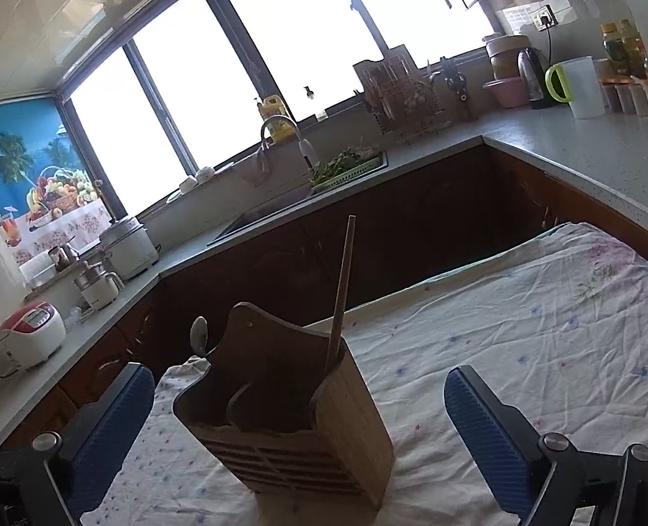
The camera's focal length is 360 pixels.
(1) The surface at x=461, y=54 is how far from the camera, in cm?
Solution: 153.5
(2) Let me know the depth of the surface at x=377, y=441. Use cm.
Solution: 26.4
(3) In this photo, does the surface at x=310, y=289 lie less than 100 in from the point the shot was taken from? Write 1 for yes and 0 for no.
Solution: 1
